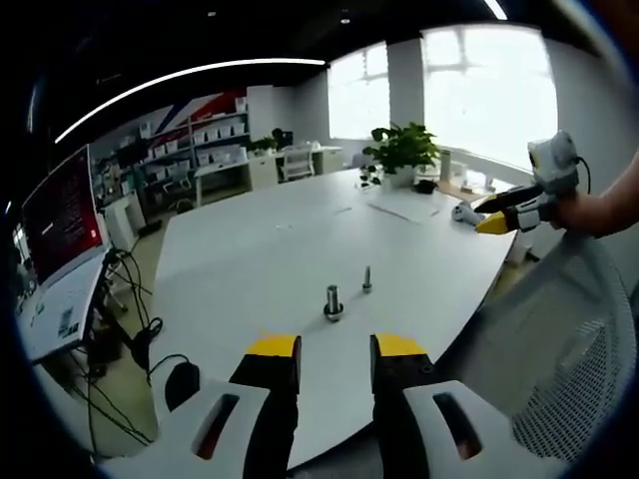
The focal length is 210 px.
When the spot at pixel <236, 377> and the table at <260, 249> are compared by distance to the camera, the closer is the spot at pixel <236, 377>.
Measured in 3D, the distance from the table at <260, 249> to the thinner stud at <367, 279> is 0.331 metres.
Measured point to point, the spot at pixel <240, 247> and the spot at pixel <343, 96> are 4.505 metres apart.
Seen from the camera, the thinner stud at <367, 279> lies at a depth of 0.403 metres.
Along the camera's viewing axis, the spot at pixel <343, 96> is 3.754 metres out.
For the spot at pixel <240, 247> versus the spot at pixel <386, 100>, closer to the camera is the spot at pixel <240, 247>.
